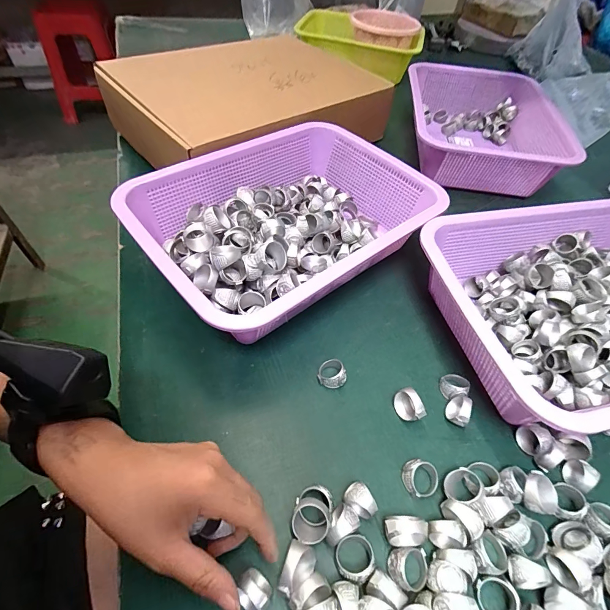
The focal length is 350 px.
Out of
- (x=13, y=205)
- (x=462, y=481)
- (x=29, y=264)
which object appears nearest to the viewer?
(x=462, y=481)

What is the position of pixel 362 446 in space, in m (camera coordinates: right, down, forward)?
(0.048, 0.117, 0.294)

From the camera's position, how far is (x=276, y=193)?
0.43 meters

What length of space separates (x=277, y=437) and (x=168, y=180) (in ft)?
0.91

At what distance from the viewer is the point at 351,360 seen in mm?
343

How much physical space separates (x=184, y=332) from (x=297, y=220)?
0.545ft

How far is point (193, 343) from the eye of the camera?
0.34 m

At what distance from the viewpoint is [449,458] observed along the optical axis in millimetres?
292

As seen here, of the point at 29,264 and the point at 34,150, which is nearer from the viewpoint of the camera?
the point at 29,264

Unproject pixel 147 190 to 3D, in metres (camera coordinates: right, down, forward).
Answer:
(-0.163, -0.118, 0.366)

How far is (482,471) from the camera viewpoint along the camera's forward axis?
0.28 metres

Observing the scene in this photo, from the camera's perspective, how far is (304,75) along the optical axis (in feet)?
1.71

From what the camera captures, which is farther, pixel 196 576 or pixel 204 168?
pixel 204 168

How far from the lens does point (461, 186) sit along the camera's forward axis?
53.4cm

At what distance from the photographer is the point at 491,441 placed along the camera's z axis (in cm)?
30.3

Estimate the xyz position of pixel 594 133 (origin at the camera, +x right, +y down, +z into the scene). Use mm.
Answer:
(542, -321, 661)

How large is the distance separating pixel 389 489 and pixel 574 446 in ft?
0.55

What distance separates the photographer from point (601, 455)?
305 millimetres

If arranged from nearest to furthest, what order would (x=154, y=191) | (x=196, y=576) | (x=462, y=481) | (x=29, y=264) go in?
(x=196, y=576)
(x=462, y=481)
(x=154, y=191)
(x=29, y=264)

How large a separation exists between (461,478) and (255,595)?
170mm

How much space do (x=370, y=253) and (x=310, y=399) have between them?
0.14 metres

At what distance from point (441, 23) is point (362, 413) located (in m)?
1.19
